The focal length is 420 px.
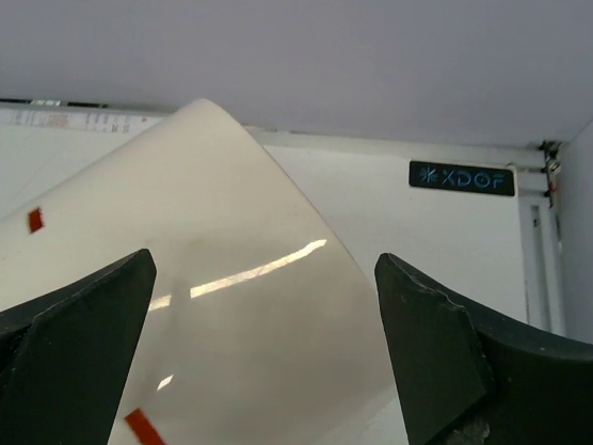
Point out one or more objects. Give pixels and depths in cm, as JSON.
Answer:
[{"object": "cylinder", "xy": [229, 318], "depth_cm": 16.8}]

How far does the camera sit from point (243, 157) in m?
0.190

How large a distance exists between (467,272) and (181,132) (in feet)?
1.068

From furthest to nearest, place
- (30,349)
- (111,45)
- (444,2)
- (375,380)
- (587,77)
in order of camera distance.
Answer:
1. (111,45)
2. (587,77)
3. (444,2)
4. (375,380)
5. (30,349)

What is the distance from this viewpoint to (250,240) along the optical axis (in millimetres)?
176

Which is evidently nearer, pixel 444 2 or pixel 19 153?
pixel 444 2

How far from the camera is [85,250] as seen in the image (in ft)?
0.578

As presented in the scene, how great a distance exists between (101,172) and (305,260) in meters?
0.112

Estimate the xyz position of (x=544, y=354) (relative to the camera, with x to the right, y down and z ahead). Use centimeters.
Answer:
(3.7, 2.0, 6.4)

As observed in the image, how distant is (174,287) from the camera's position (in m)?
0.169

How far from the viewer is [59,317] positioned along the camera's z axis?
8.7 cm

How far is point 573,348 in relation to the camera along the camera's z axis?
0.071m

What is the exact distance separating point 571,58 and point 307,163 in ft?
0.864

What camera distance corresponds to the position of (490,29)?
1.154 feet

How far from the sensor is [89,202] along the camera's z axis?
0.626ft

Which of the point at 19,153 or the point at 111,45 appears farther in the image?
the point at 19,153

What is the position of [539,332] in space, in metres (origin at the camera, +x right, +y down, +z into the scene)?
(0.049, 0.022, 0.086)
